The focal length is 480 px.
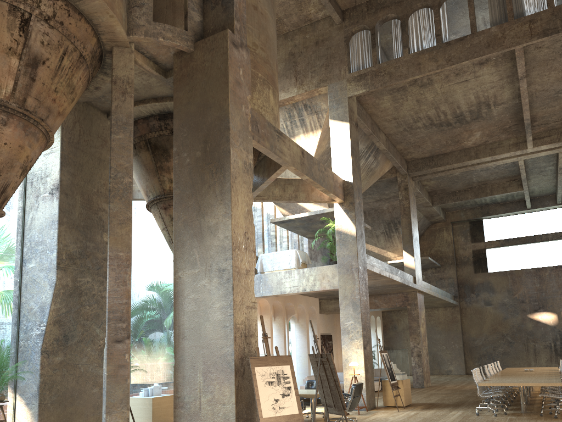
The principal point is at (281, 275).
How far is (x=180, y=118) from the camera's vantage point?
761 cm

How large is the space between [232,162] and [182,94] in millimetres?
1602

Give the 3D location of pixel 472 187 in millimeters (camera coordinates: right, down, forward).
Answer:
(9539, -4416, 24054)

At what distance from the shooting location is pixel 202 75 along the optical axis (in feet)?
24.6

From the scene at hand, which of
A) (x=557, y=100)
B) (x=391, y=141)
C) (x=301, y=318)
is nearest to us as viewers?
(x=557, y=100)

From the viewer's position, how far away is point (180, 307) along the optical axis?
23.5 ft

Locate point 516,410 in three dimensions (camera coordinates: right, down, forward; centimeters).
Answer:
(572, 324, 1170)

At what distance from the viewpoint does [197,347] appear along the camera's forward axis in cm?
691

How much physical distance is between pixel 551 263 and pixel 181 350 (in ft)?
174

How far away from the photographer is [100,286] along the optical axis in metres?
9.09

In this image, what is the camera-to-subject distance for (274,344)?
18051 mm

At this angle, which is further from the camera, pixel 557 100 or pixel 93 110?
pixel 557 100

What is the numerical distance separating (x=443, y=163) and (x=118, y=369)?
16.7 meters

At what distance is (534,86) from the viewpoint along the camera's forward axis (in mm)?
14810

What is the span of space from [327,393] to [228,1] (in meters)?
6.60

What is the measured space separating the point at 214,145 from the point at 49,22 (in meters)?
2.63

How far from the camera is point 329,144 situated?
16145mm

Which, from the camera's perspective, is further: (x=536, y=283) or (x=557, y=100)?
(x=536, y=283)

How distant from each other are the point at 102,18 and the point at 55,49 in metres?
0.83

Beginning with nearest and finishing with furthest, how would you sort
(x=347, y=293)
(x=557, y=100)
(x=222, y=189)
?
(x=222, y=189), (x=347, y=293), (x=557, y=100)

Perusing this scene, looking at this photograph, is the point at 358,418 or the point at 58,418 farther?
the point at 358,418

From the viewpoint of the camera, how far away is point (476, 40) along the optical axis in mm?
12318

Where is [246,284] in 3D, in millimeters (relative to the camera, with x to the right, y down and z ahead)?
(-508, 125, 7024)
